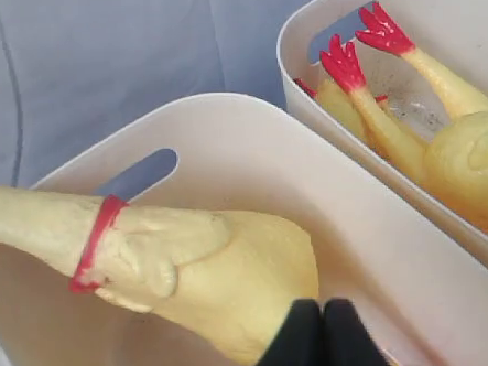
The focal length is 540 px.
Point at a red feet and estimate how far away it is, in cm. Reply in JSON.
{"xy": [383, 35], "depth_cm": 38.3}
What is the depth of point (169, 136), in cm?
32.8
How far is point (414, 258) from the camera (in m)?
0.293
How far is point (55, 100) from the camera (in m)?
0.458
